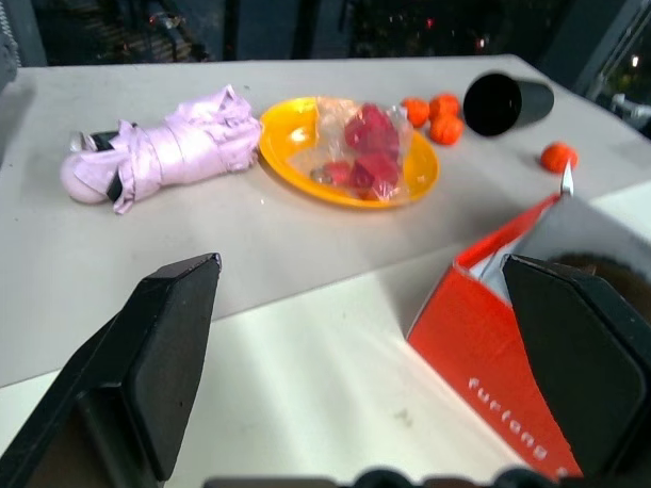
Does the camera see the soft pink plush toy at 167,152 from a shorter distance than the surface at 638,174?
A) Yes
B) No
A)

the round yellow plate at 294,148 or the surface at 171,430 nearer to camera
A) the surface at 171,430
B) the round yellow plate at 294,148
A)

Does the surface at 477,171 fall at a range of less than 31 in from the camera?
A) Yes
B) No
A)

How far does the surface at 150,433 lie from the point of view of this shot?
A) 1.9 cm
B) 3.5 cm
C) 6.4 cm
C)

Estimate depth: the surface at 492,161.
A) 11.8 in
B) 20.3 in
B)

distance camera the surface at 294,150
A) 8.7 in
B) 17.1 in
B)

